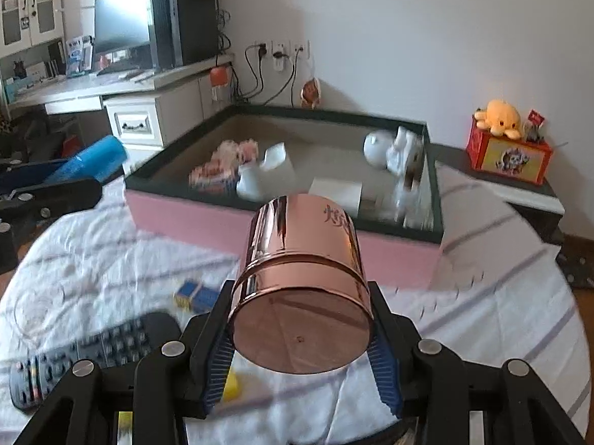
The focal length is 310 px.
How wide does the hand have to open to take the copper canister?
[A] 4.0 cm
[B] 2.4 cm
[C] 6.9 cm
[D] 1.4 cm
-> A
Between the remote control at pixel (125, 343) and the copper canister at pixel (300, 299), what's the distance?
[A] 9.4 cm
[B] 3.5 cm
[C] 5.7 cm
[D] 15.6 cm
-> D
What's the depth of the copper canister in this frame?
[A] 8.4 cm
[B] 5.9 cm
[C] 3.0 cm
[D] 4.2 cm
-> A
